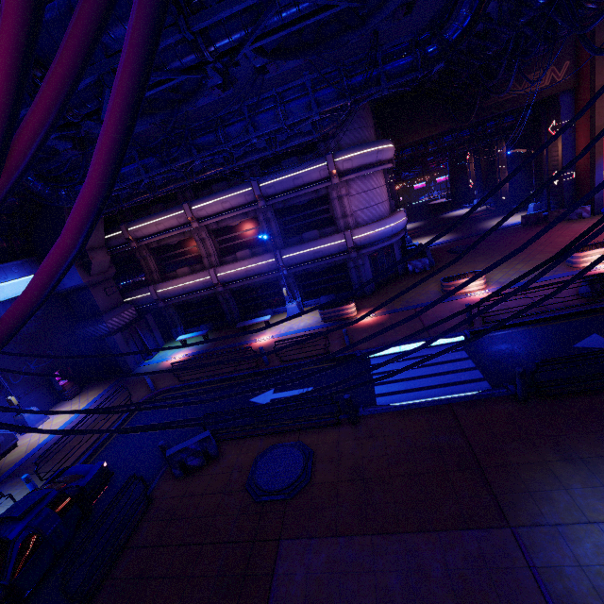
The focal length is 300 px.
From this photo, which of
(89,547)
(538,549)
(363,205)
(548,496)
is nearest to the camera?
(538,549)

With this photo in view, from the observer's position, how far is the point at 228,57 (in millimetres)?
4613

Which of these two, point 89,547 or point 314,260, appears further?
point 314,260

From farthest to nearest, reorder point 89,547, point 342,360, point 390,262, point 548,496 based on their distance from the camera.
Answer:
point 390,262
point 342,360
point 89,547
point 548,496

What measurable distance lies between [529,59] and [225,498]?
2328 cm

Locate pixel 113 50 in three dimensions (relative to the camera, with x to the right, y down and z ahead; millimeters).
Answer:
(-2730, -3647, 4379)

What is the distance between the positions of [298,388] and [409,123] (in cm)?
2292

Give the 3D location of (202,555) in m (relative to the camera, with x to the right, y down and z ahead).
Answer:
(-2.44, 6.21, 7.40)

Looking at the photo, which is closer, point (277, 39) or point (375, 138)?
point (277, 39)

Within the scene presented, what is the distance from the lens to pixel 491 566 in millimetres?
5629

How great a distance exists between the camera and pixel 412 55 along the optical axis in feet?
33.6

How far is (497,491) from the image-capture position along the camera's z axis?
6812mm

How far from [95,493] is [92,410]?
31.1 feet

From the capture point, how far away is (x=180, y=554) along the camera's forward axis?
24.9 feet

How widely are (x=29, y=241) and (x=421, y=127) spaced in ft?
94.2

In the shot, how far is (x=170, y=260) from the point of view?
22875 mm

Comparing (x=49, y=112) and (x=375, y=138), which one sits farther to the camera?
(x=375, y=138)

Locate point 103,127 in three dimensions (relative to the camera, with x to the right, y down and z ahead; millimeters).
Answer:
(-851, -745, 1293)

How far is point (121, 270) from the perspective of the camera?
23734 mm

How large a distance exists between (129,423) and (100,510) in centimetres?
506

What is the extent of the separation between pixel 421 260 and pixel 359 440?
16.6 meters

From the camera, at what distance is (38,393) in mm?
18156

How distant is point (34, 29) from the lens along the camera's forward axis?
44.4 inches
